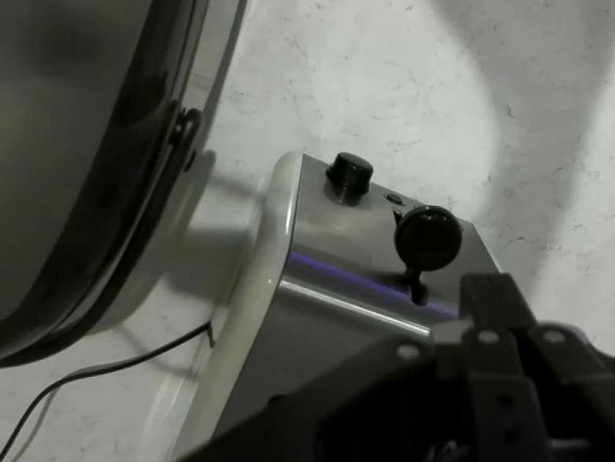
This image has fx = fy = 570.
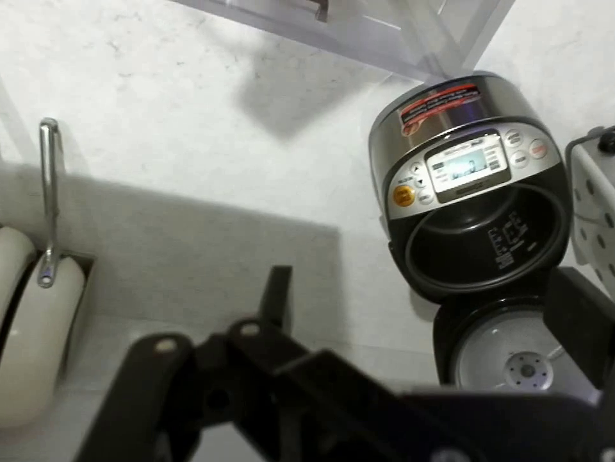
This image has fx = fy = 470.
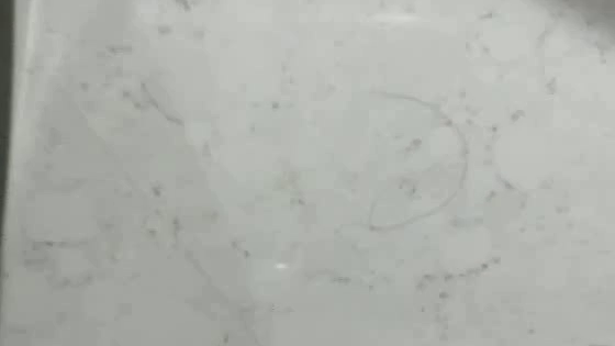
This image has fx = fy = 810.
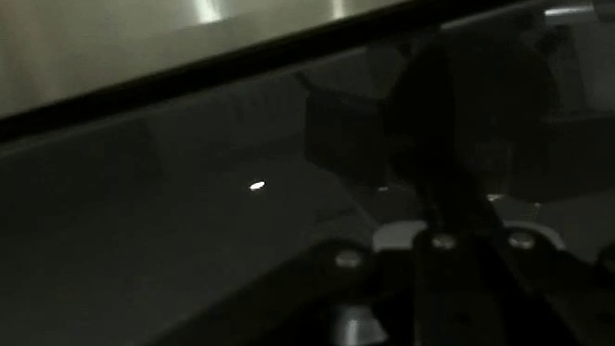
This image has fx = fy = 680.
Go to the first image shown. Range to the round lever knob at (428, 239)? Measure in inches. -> 10.4 inches
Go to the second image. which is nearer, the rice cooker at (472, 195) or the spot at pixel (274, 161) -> the rice cooker at (472, 195)
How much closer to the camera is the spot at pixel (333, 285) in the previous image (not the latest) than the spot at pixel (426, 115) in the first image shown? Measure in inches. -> 6.5 inches
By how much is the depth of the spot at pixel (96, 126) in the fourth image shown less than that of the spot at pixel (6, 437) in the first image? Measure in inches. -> 11.7 inches
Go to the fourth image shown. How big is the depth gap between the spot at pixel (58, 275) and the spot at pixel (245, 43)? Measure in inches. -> 1.3 inches
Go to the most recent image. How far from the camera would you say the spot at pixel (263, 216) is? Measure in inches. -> 8.3 inches
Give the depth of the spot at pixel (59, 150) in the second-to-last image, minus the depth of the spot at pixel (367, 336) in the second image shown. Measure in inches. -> -32.9 inches
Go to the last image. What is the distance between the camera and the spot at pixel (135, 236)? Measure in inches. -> 8.8 inches
